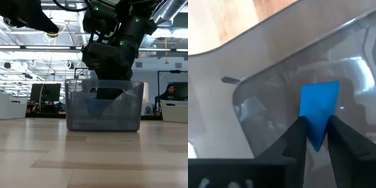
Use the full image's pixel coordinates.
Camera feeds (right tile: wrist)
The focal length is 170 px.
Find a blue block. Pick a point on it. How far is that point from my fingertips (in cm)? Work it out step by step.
Where the fingertips would meet: pixel (315, 123), depth ≈ 10.9 cm
Blue block: pixel (319, 106), depth ≈ 10.0 cm
Ahead = object depth - fingertip depth = 10.0 - 10.9 = -0.9 cm
Right of the fingertips ≈ 0.1 cm
Down from the fingertips ≈ -1.2 cm
Distance = √(ahead² + right² + down²) = √((-0.9)² + 0.1² + (-1.2)²) = 1.5 cm
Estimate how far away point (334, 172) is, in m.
0.084
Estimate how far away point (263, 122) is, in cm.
15.2
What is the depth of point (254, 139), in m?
0.154
